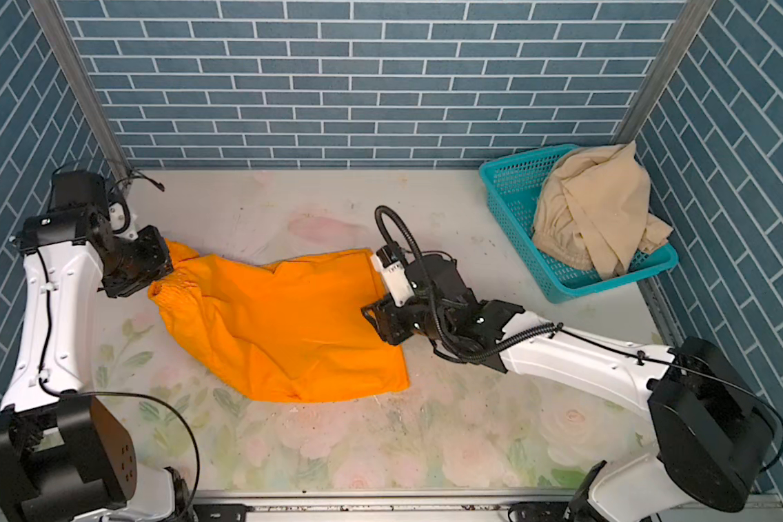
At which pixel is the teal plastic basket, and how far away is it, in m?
(512, 183), 1.167 m
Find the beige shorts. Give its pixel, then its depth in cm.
(593, 205), 102.3 cm
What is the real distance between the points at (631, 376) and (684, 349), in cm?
5.6
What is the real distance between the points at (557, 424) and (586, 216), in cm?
40.6
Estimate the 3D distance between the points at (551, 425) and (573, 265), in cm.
33.3
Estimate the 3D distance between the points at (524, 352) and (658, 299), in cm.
67.0
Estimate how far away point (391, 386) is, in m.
0.89
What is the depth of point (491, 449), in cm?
83.3
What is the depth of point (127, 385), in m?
0.91
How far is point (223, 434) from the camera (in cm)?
85.3
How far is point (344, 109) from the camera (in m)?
1.15
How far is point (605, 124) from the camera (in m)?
1.19
